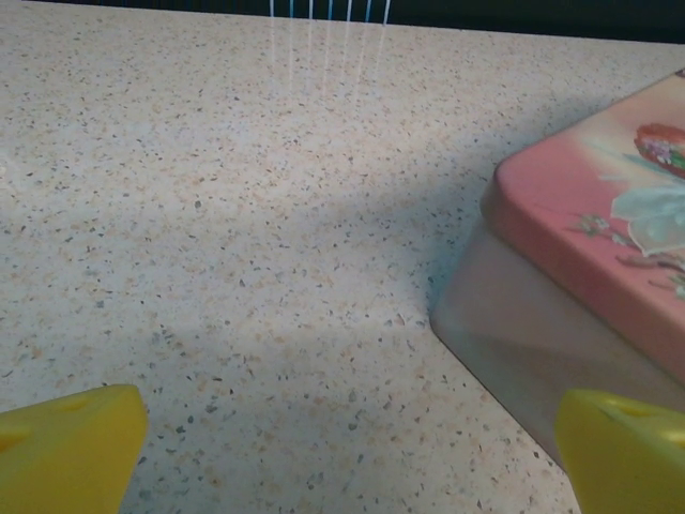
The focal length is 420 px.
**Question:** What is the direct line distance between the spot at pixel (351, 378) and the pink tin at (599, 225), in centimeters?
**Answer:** Around 10.4 centimeters

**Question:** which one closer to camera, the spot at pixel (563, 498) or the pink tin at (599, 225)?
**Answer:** The pink tin at (599, 225)

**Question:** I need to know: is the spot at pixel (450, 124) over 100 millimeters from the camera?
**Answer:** Yep

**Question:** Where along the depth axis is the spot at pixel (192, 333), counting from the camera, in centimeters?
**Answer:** Around 17.4 centimeters

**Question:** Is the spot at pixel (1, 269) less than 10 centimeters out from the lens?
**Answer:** Nope

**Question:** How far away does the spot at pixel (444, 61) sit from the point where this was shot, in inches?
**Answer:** Around 14.1 inches

